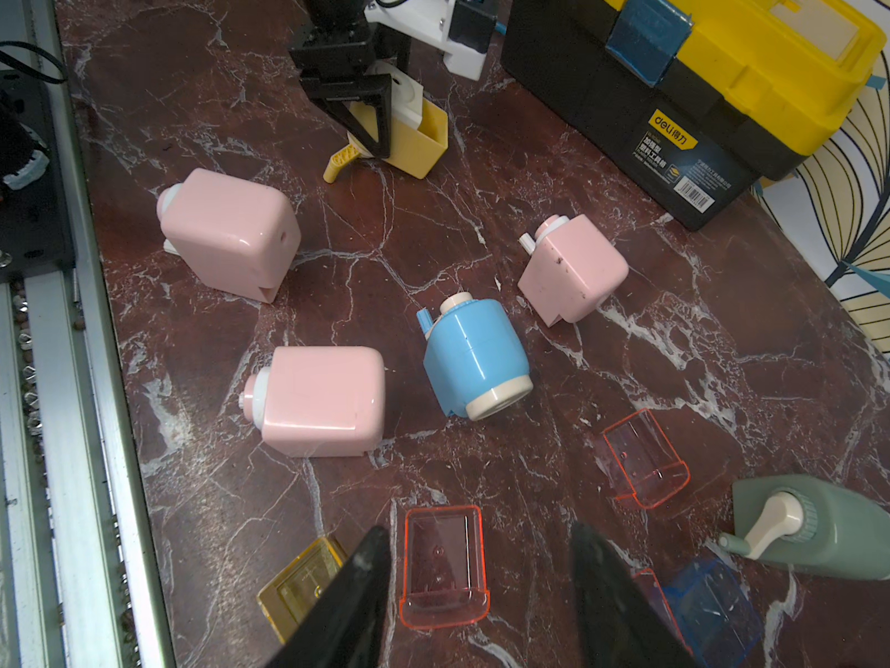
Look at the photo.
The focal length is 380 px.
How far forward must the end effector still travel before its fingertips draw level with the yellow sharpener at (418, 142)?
approximately 32.8 cm
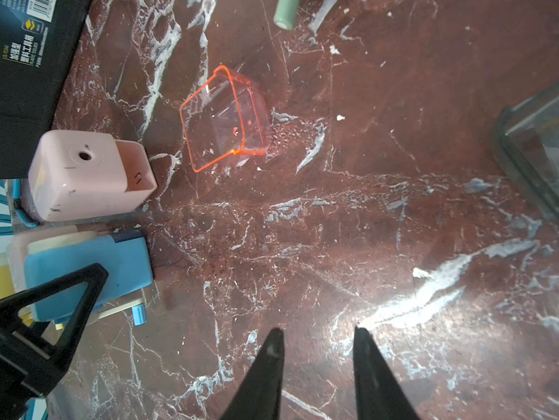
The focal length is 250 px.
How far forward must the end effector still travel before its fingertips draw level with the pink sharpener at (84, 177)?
approximately 12.5 cm
